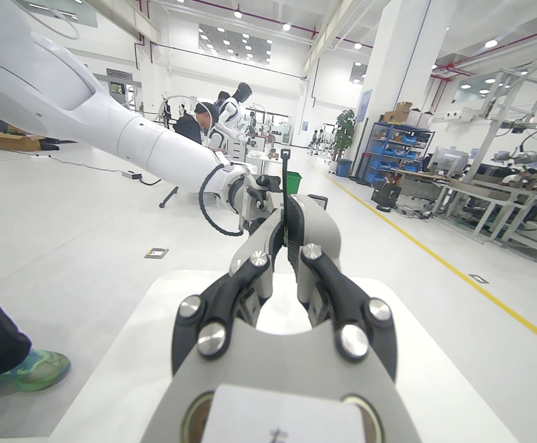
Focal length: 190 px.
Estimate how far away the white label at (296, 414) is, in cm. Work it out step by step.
Real size: about 3.4 cm
Opposite edges: (209, 414), (361, 414)
Size in pixels = 361 - 209 = 152 px
Depth = focal length * real size / size in pixels = 190 * 3.4 / 152 = 4.2 cm
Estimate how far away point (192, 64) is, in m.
5.82
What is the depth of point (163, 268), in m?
1.33
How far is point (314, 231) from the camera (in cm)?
10.1
